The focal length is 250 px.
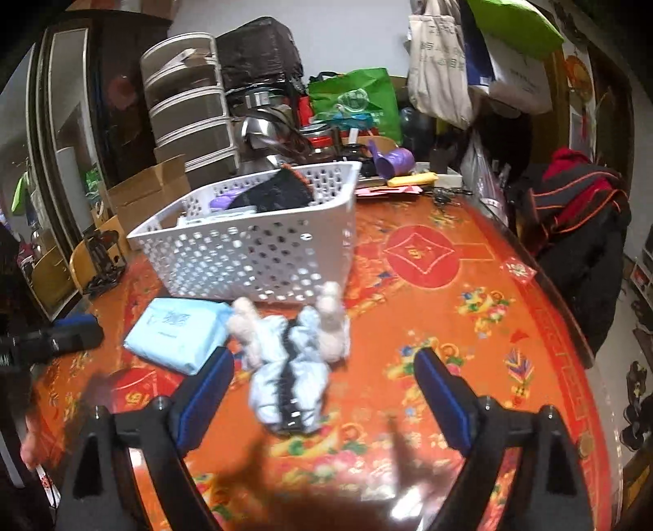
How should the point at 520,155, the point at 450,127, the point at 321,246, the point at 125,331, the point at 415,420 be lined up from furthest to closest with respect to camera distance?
the point at 450,127
the point at 520,155
the point at 125,331
the point at 321,246
the point at 415,420

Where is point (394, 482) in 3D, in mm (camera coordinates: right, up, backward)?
(50, -140, -127)

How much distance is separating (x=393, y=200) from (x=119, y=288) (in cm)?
63.5

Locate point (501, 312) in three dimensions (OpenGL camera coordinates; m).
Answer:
(0.201, -0.036, -0.229)

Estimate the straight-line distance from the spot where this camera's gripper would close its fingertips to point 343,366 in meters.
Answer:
0.099

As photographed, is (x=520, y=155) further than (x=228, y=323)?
Yes

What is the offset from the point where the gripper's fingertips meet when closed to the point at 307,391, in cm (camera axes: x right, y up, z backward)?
(-1.2, -3.9, -2.9)

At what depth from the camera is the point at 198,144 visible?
54.3 centimetres

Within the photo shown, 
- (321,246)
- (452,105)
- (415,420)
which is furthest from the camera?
(452,105)

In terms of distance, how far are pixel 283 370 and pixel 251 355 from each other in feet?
0.131

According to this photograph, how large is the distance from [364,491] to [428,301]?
20.6 cm

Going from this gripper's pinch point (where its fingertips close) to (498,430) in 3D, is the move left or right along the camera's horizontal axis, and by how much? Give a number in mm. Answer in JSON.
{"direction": "right", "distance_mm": 51}

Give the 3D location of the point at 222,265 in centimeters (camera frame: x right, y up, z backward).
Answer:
(-10.8, 1.7, -25.4)

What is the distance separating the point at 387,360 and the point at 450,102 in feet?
2.460

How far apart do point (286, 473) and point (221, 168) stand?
709 mm

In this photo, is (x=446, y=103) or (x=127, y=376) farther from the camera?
(x=446, y=103)

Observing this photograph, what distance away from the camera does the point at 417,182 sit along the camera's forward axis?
0.522 meters

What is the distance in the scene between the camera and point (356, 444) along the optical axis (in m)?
0.158

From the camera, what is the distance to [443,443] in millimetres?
142

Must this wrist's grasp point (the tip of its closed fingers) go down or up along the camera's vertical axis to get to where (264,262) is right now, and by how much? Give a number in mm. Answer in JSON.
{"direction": "up", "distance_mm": 54}

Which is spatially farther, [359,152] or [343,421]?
[359,152]

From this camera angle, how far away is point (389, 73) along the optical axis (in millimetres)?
966

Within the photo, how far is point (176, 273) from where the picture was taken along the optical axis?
11.20 inches

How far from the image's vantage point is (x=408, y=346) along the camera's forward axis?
0.222m

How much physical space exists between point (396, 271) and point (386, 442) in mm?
215

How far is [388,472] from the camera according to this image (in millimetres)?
135

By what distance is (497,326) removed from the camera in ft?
0.708
